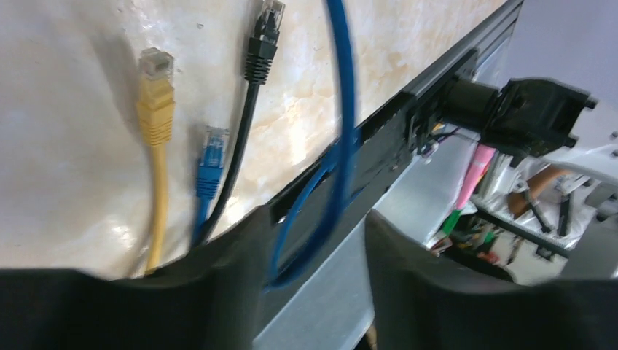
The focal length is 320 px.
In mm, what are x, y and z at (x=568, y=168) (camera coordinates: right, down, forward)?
(287, -8, 350)

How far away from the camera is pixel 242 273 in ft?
0.361

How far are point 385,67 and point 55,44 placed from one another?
250 mm

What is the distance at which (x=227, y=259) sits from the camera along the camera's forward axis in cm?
9.2

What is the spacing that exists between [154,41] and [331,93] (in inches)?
5.54

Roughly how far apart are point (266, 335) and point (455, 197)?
757mm

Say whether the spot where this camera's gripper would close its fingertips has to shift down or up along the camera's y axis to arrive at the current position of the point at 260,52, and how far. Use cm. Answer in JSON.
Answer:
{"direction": "up", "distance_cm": 8.3}

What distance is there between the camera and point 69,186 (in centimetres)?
13.1

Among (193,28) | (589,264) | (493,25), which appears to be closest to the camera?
(193,28)

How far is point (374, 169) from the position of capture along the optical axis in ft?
1.211

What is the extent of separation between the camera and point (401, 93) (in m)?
0.367

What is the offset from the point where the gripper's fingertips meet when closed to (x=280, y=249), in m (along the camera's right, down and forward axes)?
(-0.030, 0.048, 0.133)

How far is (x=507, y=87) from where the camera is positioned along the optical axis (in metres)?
0.382

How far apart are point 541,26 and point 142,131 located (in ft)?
2.320

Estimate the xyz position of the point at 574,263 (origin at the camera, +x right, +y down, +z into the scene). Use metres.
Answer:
(0.780, 0.265, 0.932)

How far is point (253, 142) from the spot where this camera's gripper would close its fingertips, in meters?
0.079

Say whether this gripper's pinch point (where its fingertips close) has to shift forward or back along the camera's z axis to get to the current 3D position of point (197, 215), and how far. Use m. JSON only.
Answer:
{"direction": "forward", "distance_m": 0.040}

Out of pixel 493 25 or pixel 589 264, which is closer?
pixel 493 25

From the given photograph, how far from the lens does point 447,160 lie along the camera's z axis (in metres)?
0.636

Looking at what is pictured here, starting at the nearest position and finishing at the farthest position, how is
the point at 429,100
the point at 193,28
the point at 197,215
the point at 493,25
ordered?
the point at 193,28 < the point at 197,215 < the point at 429,100 < the point at 493,25

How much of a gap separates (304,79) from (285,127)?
36 mm

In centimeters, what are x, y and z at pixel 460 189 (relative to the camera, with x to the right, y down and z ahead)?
(43.4, 4.4, 93.2)

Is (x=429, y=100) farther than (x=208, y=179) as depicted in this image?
Yes

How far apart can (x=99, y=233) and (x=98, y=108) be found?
0.062 metres

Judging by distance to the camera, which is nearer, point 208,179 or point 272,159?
point 208,179

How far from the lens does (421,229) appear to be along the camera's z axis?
0.721m

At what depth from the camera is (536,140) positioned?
34.6 cm
